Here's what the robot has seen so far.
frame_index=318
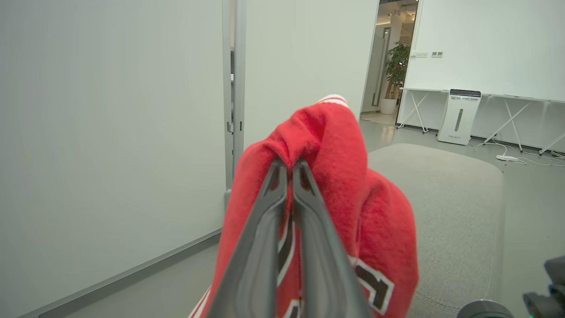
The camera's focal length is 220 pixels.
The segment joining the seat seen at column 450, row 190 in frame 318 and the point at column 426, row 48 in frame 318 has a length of 3.477 m.
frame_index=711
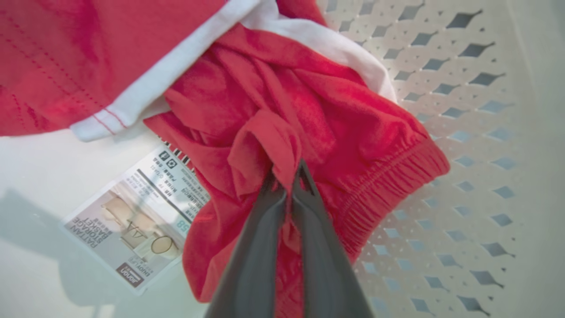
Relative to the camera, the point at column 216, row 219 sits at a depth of 0.115 m.
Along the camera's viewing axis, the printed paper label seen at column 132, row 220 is 0.121 m out.
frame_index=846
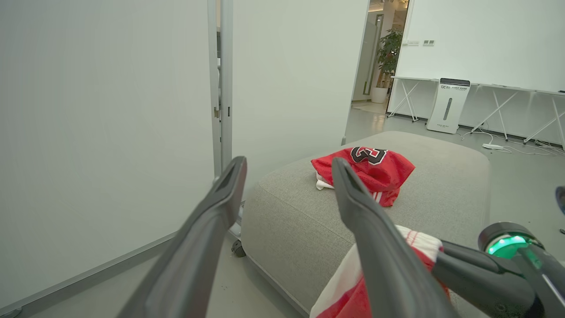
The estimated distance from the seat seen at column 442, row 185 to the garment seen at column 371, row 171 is 0.276 m.
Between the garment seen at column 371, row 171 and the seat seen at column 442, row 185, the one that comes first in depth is the garment.
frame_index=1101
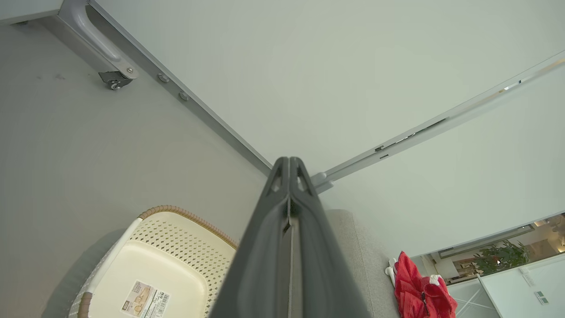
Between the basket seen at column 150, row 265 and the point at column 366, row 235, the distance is 0.559 m.
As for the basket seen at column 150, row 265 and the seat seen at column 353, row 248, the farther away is the seat.
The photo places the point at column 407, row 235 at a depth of 1.194 m.
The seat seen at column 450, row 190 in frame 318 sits 0.633 m from the camera.
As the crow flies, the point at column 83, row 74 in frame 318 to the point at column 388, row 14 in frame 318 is 4.932 m.
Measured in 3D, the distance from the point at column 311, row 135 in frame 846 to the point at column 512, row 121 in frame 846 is 2.932 m.
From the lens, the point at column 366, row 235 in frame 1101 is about 0.634 m away.
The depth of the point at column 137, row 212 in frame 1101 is 0.476 m.
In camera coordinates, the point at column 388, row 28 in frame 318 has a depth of 4.086 m.
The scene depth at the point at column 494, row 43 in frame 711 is 0.074 m.
